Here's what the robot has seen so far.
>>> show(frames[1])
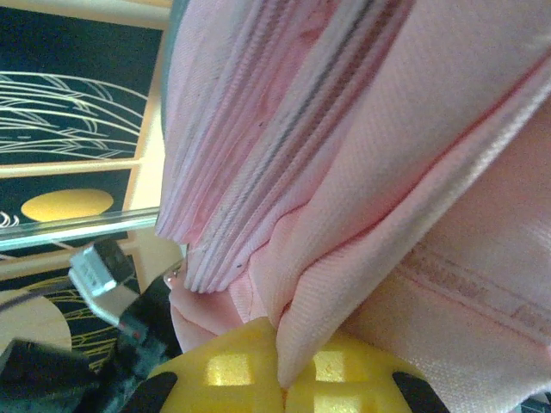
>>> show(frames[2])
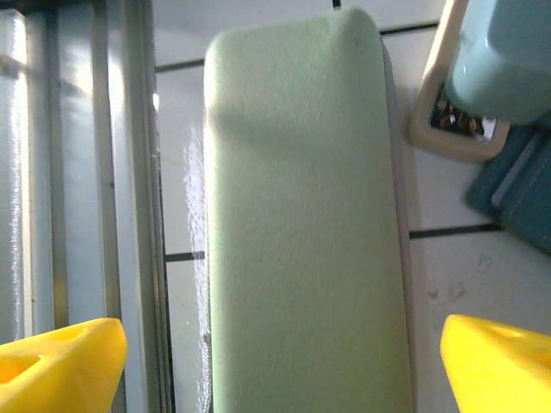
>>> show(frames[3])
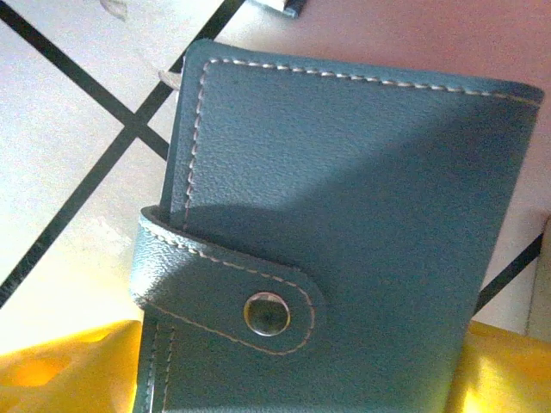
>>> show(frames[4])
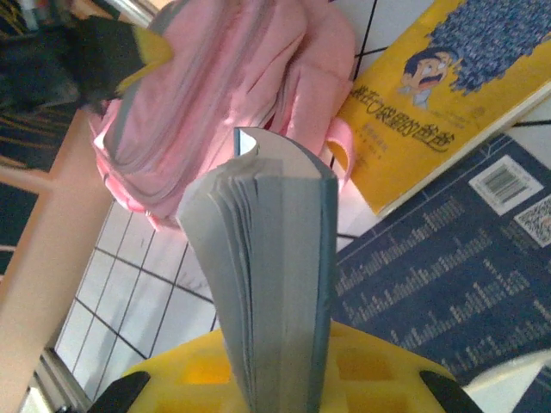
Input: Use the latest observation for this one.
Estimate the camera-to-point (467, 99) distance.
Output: Maybe 0.255 meters.
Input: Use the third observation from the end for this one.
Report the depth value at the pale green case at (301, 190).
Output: Somewhere near 0.115 meters.
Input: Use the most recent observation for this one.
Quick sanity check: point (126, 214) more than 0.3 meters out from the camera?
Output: yes
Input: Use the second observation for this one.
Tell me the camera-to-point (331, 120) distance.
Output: 0.117 meters from the camera.
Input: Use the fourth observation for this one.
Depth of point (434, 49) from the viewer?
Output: Somewhere near 0.291 meters.
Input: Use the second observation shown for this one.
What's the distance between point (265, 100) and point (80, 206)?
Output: 0.118 meters or so.
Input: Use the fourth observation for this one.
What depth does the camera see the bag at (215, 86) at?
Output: The camera is 0.314 meters from the bag at (215, 86).
